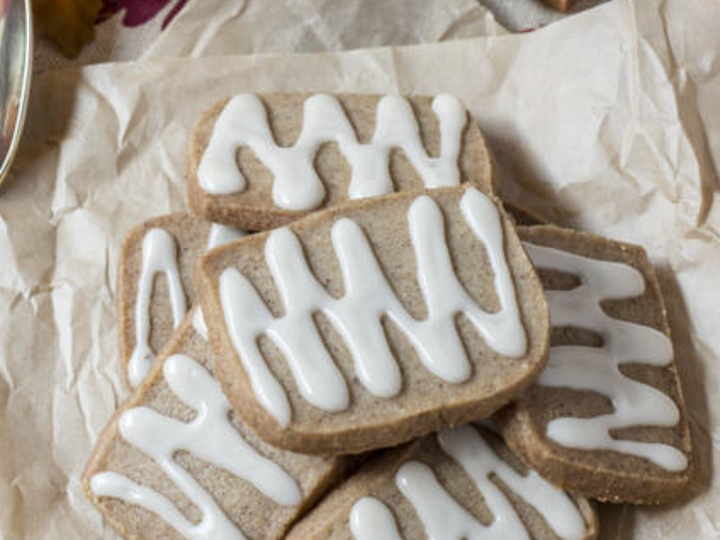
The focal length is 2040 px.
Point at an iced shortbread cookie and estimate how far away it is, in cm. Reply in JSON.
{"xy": [374, 320], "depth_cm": 36.3}
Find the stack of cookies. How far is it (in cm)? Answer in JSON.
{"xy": [382, 381], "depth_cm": 35.6}
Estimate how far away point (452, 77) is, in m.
0.420
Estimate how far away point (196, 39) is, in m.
0.426
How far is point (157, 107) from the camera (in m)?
0.414
